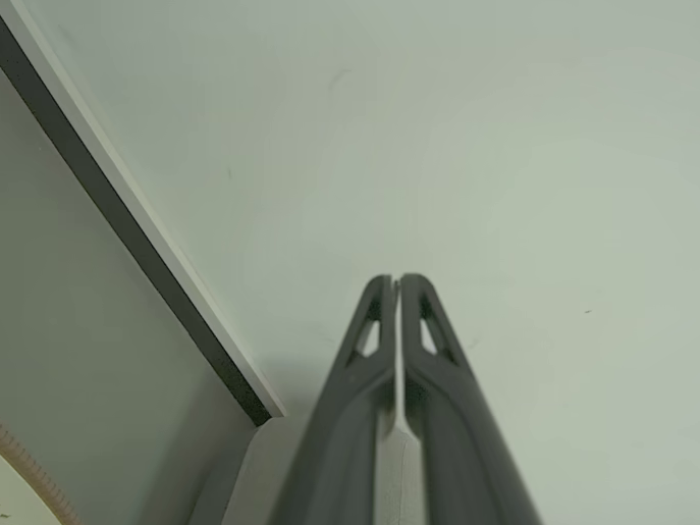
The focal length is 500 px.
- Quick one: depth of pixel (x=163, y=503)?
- Depth: 0.696 meters.
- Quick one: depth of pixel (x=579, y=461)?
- Depth: 0.884 meters.
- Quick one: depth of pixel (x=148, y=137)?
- Depth: 0.622 meters.
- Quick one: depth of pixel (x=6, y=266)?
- Depth: 0.558 meters.
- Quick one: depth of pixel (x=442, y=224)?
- Depth: 0.636 meters.
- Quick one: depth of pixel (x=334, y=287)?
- Depth: 0.725 meters.
